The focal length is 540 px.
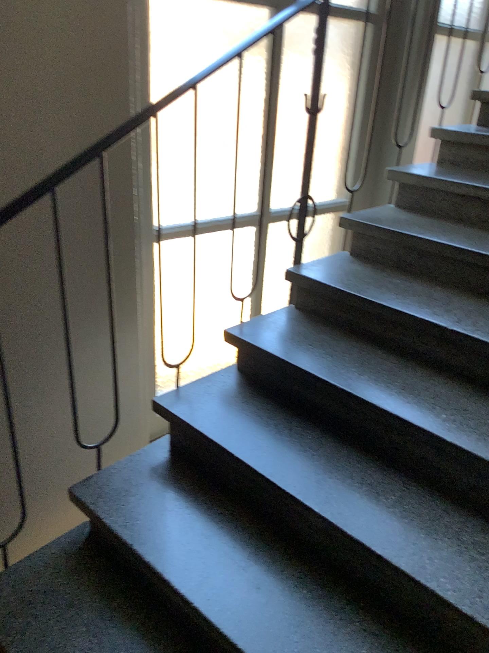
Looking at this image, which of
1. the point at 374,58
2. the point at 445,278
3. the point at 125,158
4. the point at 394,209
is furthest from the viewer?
the point at 374,58

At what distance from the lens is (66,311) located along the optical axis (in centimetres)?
179

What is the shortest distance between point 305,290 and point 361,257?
1.05 ft

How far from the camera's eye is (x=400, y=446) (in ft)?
4.99

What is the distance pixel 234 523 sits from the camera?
1480 millimetres

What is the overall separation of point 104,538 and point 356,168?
2005 mm

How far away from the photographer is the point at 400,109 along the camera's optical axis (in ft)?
8.89

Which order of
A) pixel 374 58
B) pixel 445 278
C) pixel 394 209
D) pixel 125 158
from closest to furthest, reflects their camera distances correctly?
pixel 125 158
pixel 445 278
pixel 394 209
pixel 374 58

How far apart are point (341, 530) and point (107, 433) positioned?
1.10 m

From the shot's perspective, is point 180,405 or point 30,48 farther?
point 180,405

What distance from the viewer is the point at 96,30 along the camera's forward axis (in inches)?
60.5

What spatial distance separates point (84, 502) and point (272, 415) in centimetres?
60

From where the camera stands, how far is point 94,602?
141 cm

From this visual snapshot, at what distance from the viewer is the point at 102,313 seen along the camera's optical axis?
74.3 inches

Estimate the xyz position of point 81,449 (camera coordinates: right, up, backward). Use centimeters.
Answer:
(-61, -49, -203)

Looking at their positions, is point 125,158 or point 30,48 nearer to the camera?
point 30,48

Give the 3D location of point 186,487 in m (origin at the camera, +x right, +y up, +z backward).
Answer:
(-0.17, -0.49, -1.59)

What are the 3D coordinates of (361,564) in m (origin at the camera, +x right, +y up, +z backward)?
(0.29, -0.59, -1.31)

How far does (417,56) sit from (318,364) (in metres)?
1.80

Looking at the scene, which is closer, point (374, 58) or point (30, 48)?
point (30, 48)

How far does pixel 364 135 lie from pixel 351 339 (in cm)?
118

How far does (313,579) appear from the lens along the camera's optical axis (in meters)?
1.34

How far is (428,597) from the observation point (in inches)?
45.8
